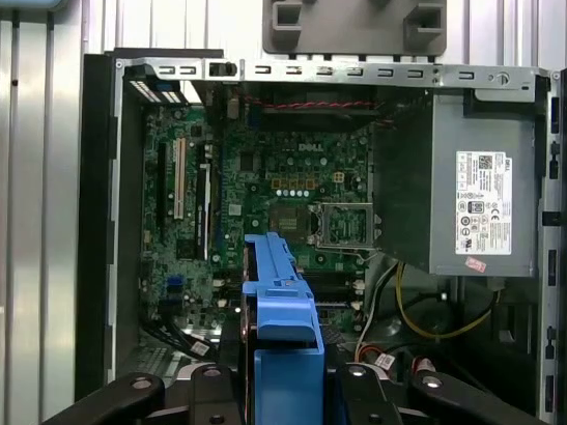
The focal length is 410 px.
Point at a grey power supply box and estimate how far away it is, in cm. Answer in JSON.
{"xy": [471, 192], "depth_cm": 30.8}
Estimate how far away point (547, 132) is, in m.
0.297
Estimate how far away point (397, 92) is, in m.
0.318
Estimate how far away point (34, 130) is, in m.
0.470
